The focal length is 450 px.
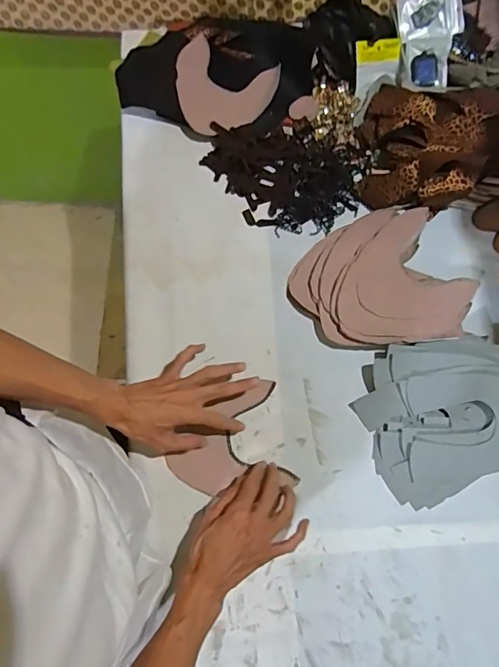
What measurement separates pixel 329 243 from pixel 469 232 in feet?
0.76

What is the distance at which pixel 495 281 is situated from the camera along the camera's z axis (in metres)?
0.70

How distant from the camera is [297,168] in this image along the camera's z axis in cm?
72.8

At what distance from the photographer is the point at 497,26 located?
2.486 ft

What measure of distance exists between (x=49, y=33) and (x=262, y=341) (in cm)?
78.1

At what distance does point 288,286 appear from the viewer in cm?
68.6

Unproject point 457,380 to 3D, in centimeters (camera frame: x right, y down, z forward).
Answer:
(27.6, 6.3, 59.7)

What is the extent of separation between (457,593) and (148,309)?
1.893ft

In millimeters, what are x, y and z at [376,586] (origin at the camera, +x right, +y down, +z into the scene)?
(169, 336, 593)

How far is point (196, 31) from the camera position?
76.8 centimetres

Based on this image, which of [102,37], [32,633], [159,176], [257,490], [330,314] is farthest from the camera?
[102,37]

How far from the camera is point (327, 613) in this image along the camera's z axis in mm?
583

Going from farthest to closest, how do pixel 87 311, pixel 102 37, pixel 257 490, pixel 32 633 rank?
1. pixel 87 311
2. pixel 102 37
3. pixel 257 490
4. pixel 32 633

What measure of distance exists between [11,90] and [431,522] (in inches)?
51.45

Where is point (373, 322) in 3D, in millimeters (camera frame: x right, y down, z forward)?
(176, -15, 642)

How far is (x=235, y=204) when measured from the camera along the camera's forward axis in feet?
2.38

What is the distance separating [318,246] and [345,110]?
9.08 inches

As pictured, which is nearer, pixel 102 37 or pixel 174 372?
pixel 174 372

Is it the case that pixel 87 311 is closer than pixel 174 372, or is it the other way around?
pixel 174 372

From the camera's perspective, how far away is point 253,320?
2.230ft

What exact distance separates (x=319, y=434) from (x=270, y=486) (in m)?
0.11

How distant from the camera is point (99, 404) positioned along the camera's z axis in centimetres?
50.9
